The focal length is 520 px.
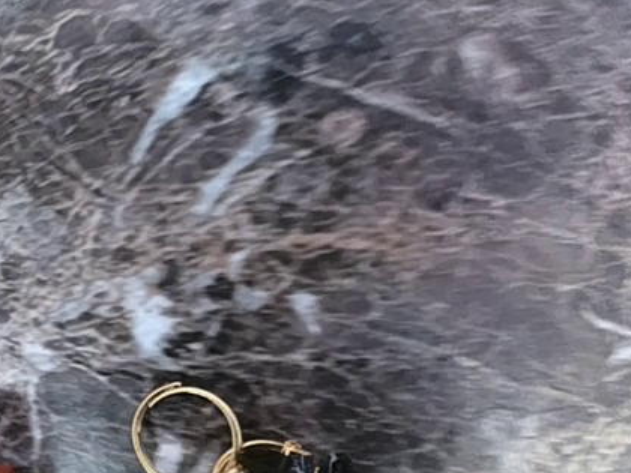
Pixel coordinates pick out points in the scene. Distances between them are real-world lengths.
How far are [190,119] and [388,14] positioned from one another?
0.05 meters

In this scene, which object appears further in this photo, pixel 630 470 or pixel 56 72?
pixel 630 470

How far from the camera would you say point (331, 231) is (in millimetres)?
101

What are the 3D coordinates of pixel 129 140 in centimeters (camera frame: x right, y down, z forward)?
(-3.5, -1.8, 9.2)

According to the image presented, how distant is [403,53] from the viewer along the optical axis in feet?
0.33

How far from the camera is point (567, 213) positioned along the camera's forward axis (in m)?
0.11

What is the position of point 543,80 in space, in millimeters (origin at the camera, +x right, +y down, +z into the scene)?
(53, -36, 107)

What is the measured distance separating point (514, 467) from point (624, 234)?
0.07 meters

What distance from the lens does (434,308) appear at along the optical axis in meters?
0.11

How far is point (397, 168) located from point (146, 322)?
5.8 centimetres

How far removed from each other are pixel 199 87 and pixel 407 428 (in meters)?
0.08

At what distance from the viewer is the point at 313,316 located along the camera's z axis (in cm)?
10.1

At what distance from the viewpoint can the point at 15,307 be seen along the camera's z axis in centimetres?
9.0

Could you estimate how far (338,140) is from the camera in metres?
0.10

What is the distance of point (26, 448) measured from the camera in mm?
92

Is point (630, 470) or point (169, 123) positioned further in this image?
point (630, 470)

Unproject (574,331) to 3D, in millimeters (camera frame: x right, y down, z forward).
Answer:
(63, 24, 114)

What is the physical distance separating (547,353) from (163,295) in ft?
0.29

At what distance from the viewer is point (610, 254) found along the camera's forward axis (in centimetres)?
11.4

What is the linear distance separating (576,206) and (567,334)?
31 mm
